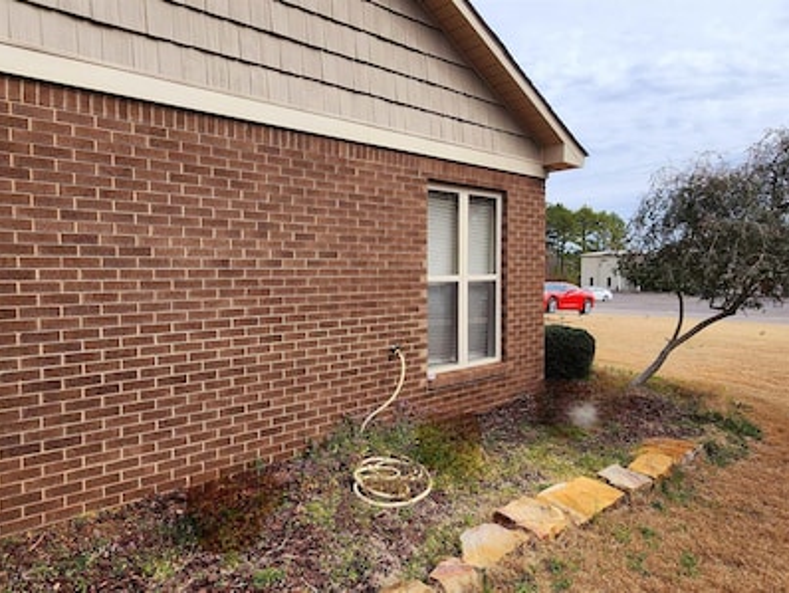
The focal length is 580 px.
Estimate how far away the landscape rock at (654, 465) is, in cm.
479.3
